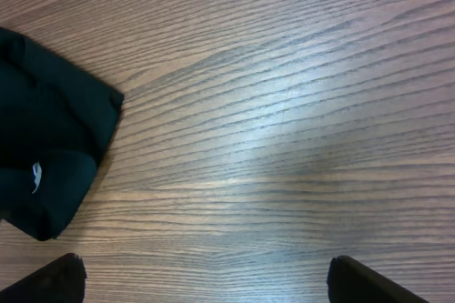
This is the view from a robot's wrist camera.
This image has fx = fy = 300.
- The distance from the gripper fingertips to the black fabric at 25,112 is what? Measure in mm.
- 313 millimetres.
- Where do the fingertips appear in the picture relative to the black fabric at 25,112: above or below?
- Below.
